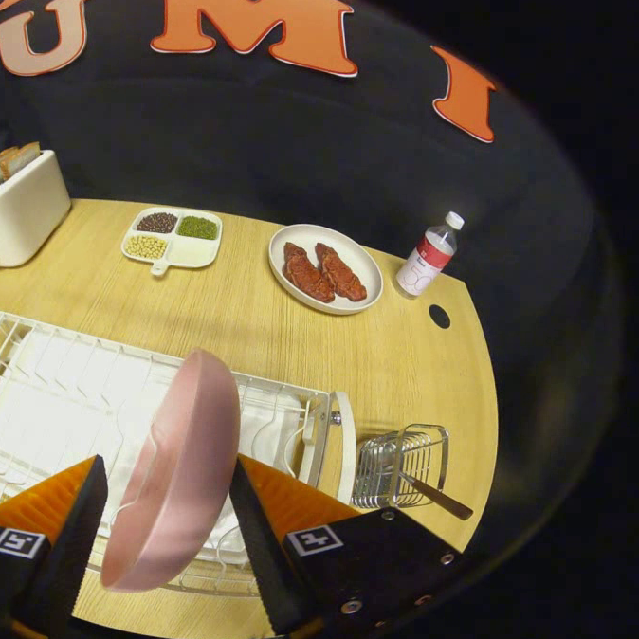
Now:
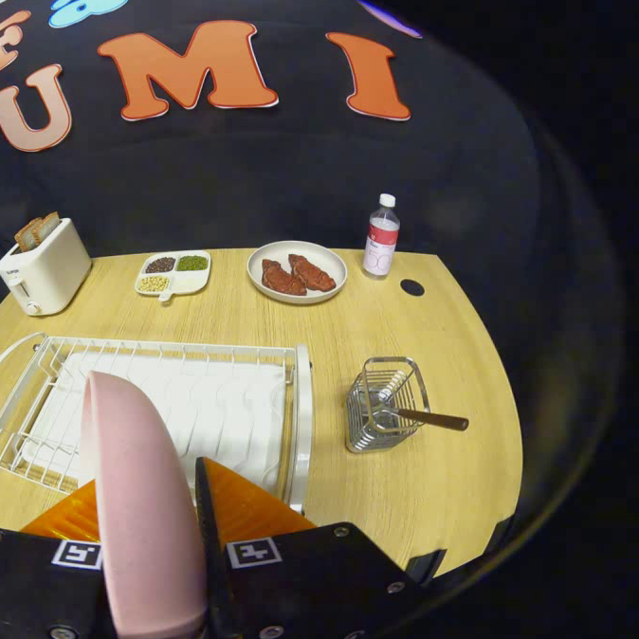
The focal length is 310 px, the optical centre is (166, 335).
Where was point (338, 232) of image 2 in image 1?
[376, 228]
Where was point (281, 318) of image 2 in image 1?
[300, 325]
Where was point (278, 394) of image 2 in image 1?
[288, 432]
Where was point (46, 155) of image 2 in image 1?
[44, 80]
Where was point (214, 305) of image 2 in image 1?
[221, 291]
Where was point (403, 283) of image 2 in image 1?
[431, 309]
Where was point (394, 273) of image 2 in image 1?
[425, 295]
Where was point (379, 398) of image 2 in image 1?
[392, 454]
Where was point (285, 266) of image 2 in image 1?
[312, 258]
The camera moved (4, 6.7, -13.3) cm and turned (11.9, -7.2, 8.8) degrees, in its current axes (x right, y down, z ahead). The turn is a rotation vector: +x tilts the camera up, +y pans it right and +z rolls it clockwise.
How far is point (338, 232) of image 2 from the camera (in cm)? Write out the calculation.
Same point in image 1: (376, 228)
Lens distortion: too large to triangulate
Depth ≈ 64.1 cm
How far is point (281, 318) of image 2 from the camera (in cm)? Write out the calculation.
Same point in image 1: (300, 325)
Lens distortion: too large to triangulate
Depth ≈ 51.0 cm
